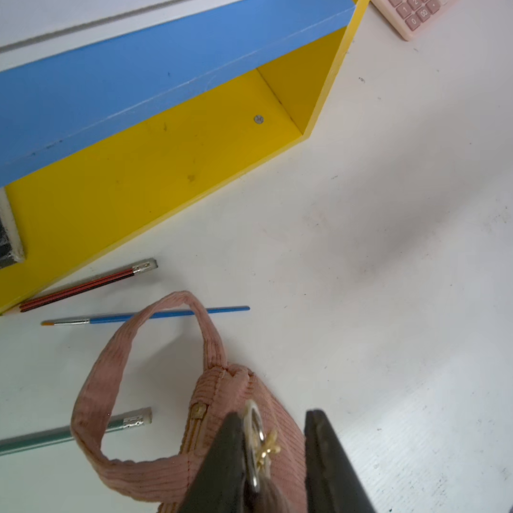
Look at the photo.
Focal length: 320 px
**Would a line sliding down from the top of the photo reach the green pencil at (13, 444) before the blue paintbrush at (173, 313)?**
No.

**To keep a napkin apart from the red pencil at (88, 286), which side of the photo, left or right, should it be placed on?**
Right.

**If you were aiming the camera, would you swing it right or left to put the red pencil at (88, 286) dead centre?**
Left.

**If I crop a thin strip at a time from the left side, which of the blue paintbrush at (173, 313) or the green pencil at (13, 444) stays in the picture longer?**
The blue paintbrush.

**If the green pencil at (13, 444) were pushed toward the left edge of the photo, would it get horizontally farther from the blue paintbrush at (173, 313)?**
Yes.

